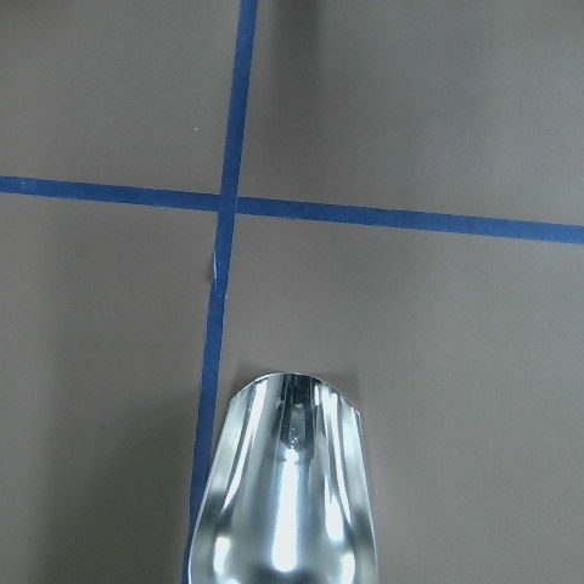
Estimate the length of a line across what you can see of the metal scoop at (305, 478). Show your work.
Physical size ~ 8.7 cm
Edge pixels: (208, 478), (368, 478)
Apparent size = 368 - 208 = 160 px
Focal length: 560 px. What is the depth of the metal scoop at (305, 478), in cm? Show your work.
Depth = focal length * physical size / apparent size = 560 * 8.7 / 160 = 30.4 cm
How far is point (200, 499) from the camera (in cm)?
33.1
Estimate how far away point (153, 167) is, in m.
0.328
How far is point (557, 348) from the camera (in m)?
0.312
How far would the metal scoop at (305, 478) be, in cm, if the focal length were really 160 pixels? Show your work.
Depth = focal length * physical size / apparent size = 160 * 8.7 / 160 = 8.7 cm
